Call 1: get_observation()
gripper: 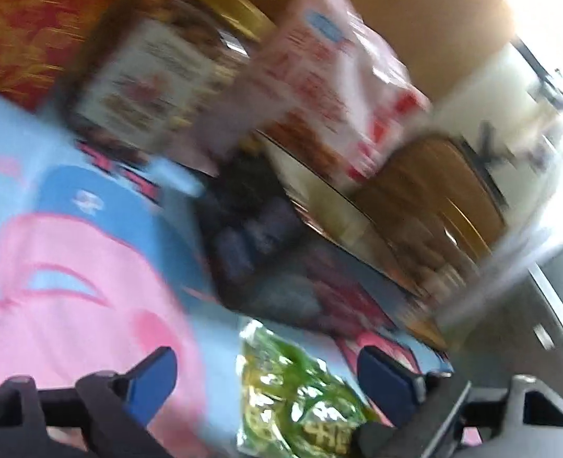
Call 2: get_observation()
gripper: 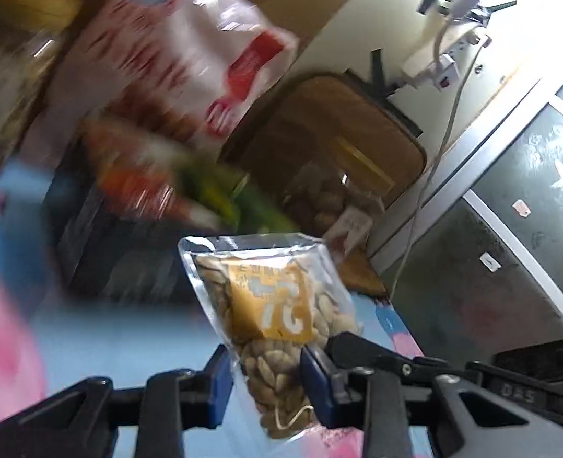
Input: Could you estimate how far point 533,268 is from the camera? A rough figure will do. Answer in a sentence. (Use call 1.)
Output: The distance between the lens and point 533,268 is 0.68 m.
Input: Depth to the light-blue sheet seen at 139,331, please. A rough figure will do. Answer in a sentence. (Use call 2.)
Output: The depth of the light-blue sheet seen at 139,331 is 0.25 m.
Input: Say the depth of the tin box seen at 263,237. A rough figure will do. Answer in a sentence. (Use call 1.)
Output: The distance from the camera to the tin box seen at 263,237 is 0.25 m.
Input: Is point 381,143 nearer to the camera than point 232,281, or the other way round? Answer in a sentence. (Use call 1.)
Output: Looking at point 232,281 and point 381,143, what sits nearer the lens is point 232,281.
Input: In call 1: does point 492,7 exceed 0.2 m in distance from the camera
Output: Yes
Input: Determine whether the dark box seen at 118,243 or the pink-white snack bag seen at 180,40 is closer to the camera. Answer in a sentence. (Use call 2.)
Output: Between the dark box seen at 118,243 and the pink-white snack bag seen at 180,40, the lens is nearest to the dark box.
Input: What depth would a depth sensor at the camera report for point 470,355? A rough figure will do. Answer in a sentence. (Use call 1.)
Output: From where the picture was taken, point 470,355 is about 0.70 m away.
